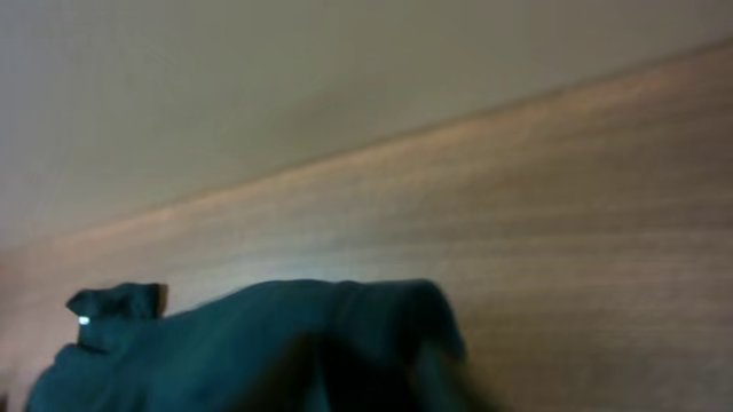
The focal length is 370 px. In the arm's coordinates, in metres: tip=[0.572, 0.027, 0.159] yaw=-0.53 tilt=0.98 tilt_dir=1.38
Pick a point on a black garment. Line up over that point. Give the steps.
Black garment: pixel (301, 345)
Going straight down, the gripper lands at: (482, 371)
Error right in the image ≈ -0.003 m
Error up in the image ≈ -0.003 m
Image right, in the arm's axes = (cos(yaw), sin(yaw)) = (cos(-0.53), sin(-0.53)) = (0.863, -0.506)
Image up, in the arm's axes = (-sin(yaw), cos(yaw)) = (0.506, 0.863)
Move = error right × image right + error up × image up = -0.003 × (0.863, -0.506) + (-0.003) × (0.506, 0.863) = (-0.004, -0.001) m
New position = tip + move = (0.572, 0.027) + (-0.004, -0.001) = (0.568, 0.026) m
Distance to move = √((-0.004)² + (-0.001)²) = 0.004 m
Already lined up (within 0.02 m)? 0.004 < 0.02, so yes
